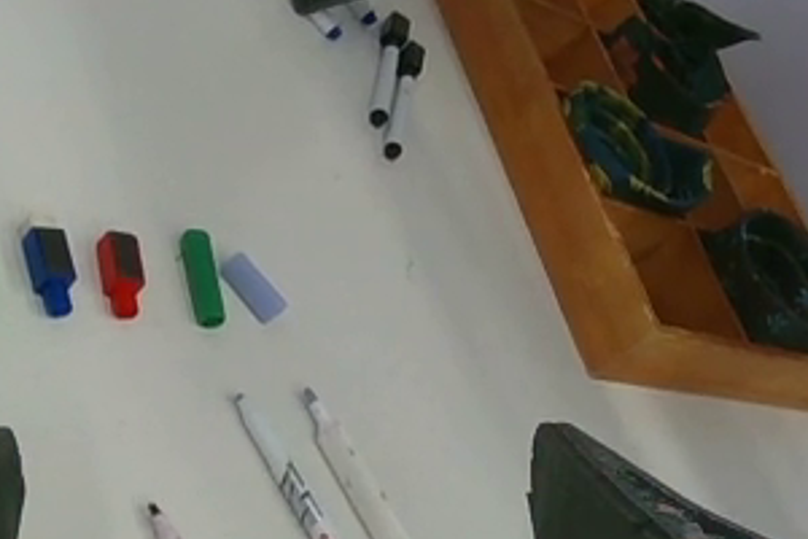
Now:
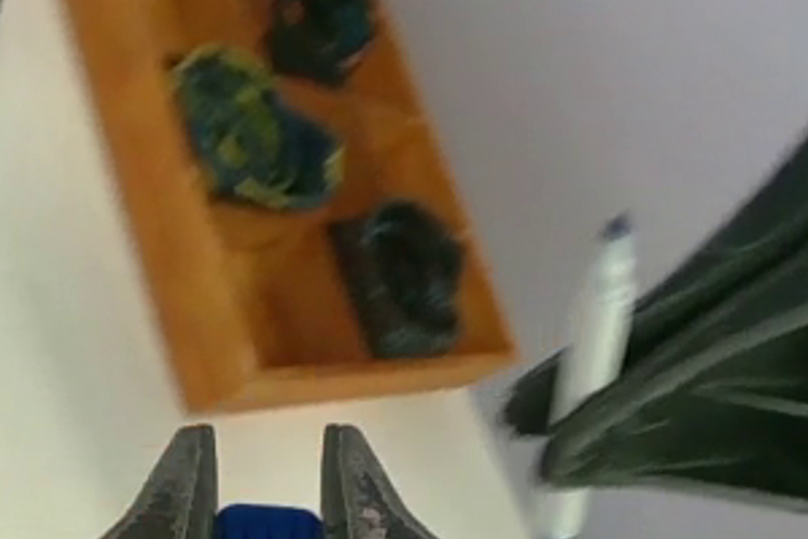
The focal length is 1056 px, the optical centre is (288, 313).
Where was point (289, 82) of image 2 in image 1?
[655, 123]
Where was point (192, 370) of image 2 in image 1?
[593, 328]
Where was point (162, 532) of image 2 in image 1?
on the gripper
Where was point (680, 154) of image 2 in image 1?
out of view
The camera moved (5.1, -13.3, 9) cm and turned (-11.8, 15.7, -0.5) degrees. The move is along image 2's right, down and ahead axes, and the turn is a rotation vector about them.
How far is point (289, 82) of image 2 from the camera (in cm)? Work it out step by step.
Same point in image 1: (655, 123)
Lens distortion: small
With the camera's turn undone = (655, 123) rotated by (11.8, -15.7, 0.5) degrees = (366, -95)
Disparity in y = -95 - 82 = -177 px
Pixels from centre = -95 - 313 = -408 px
Depth = (focal length · move down - pixels from centre · move ahead) / disparity = (1056 · (-13.3) - (-408) · 9) / (-177) = (-14044.8 - (-3672)) / (-177) = -10372.8 / (-177) = 58.6 cm
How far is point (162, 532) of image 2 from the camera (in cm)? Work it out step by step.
Same point in image 1: it moves with the camera, so can't triangulate
Estimated depth ≈ 10.2 cm
